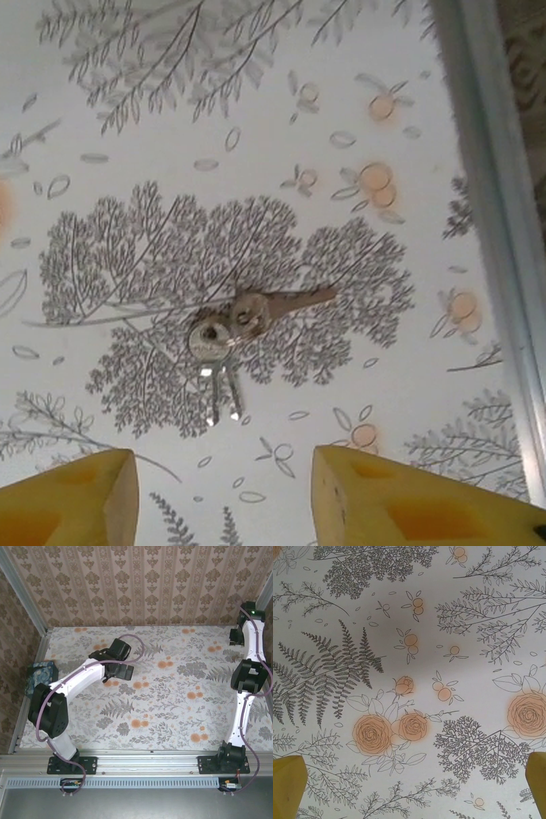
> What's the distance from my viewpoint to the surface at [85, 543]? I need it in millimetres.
59
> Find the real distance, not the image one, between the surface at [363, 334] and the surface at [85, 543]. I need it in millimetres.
150
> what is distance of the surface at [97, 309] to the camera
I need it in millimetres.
175
